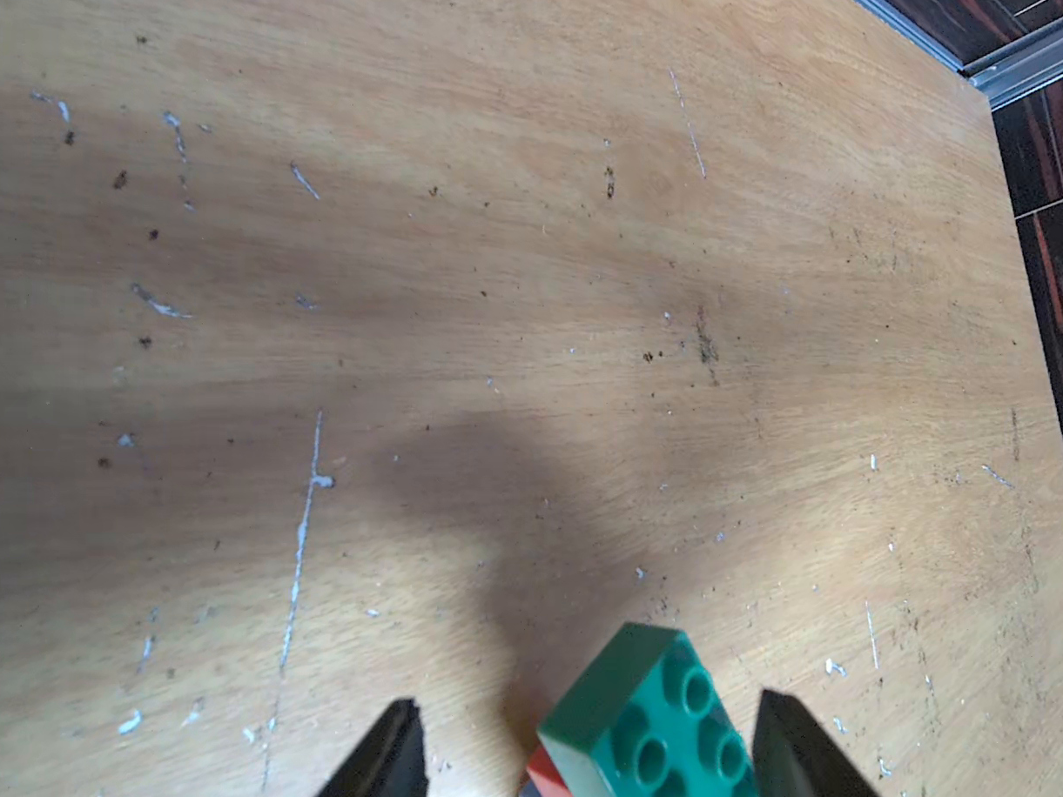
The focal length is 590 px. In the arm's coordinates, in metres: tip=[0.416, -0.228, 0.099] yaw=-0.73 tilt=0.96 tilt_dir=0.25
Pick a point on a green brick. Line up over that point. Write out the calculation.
Green brick: at (645, 746)
Where the gripper would land: (386, 662)
Offset right in the picture ≈ 0.031 m
Offset up in the picture ≈ -0.011 m
Picture right, in the arm's axes = (cos(yaw), sin(yaw)) = (cos(-0.73), sin(-0.73)) = (0.745, -0.667)
Picture up, in the arm's axes = (-sin(yaw), cos(yaw)) = (0.667, 0.745)
Move = offset right × picture right + offset up × picture up = 0.031 × (0.745, -0.667) + (-0.011) × (0.667, 0.745) = (0.016, -0.029) m
Target = tip + move = (0.416, -0.228) + (0.016, -0.029) = (0.432, -0.257) m
Distance to move = √(0.016² + (-0.029)²) = 0.033 m
Lined up already (within 0.02 m)? 0.033 ≥ 0.02, so no
